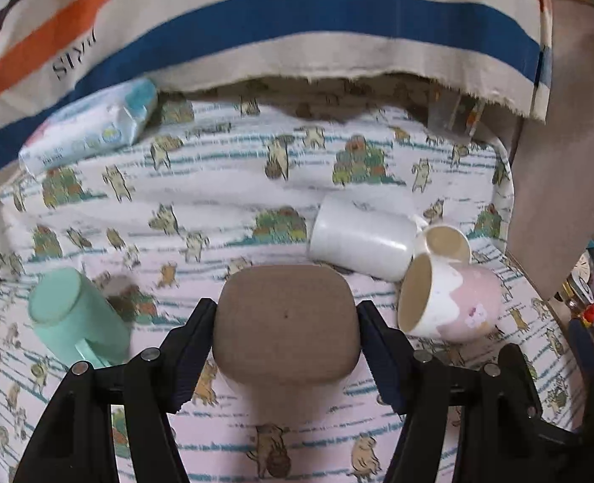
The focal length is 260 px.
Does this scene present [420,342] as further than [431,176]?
No

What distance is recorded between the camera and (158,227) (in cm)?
30.6

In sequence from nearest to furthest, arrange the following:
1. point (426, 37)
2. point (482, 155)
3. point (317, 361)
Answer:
point (317, 361) < point (426, 37) < point (482, 155)

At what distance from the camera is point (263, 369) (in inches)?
3.47

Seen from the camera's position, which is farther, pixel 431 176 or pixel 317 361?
pixel 431 176

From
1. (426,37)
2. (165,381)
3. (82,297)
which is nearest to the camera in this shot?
(165,381)

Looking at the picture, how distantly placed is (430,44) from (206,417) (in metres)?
0.468

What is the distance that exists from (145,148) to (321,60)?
0.684 ft

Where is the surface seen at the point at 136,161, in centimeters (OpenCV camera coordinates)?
(-18.0, -9.0, 24.2)

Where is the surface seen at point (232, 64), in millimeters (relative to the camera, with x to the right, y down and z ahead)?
(-73, -207, 245)

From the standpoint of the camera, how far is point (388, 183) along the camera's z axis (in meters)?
0.325

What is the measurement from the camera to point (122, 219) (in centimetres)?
28.5

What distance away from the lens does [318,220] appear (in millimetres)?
276

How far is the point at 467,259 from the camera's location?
27.1cm

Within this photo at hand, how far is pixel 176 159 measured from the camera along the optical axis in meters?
0.254

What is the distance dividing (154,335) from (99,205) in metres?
0.183

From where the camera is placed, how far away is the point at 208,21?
19.7 cm

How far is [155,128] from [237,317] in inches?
12.27

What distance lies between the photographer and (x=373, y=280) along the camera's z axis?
30.5 centimetres

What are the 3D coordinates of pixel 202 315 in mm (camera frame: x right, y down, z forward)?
(-37, 29, 94)

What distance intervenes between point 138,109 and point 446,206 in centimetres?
45.7

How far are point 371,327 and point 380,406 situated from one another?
0.506 feet
